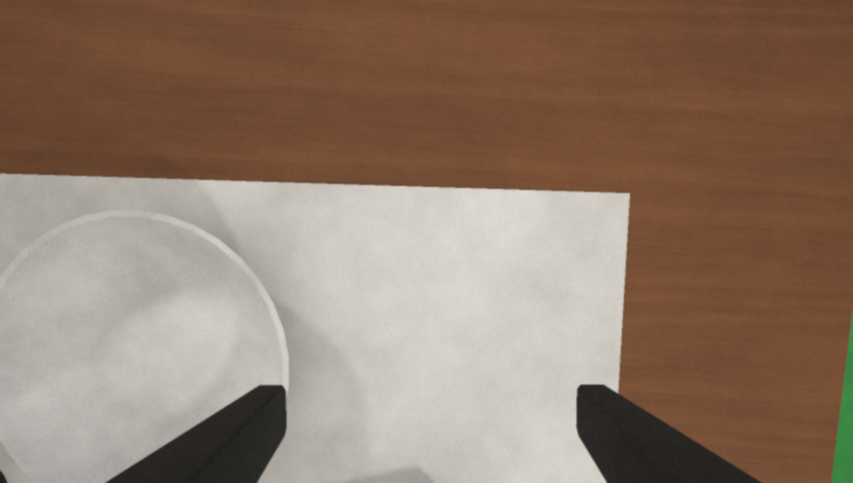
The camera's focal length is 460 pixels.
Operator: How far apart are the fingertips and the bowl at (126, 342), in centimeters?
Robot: ~20.5cm
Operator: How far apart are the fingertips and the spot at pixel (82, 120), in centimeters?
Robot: ~24.7cm
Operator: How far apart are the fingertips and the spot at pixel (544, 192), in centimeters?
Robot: ~15.1cm
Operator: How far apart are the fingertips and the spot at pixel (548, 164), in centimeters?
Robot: ~15.9cm
